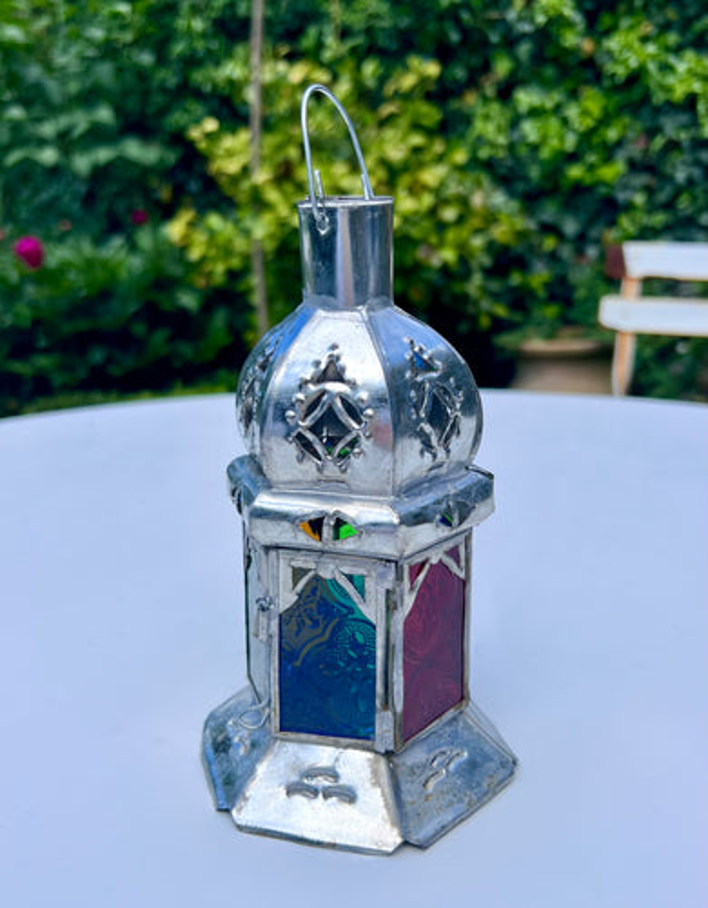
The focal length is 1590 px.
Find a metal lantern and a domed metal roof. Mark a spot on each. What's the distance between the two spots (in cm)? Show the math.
Metal lantern: pixel (356, 560), depth: about 51.1 cm
Domed metal roof: pixel (356, 402), depth: about 50.1 cm
Offset in the image plane: about 5.0 cm
Depth offset = 51.1 - 50.1 = 1.0 cm
Distance = sqrt(offset in the image plane^2 + depth offset^2) = sqrt(5.0^2 + 1.0^2) = 5.1 cm
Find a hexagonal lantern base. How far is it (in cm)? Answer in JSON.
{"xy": [353, 779], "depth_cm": 52.1}
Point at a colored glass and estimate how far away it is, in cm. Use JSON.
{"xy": [434, 647], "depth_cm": 54.3}
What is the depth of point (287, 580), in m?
0.522
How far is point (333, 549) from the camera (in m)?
0.504
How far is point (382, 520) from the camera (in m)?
0.496
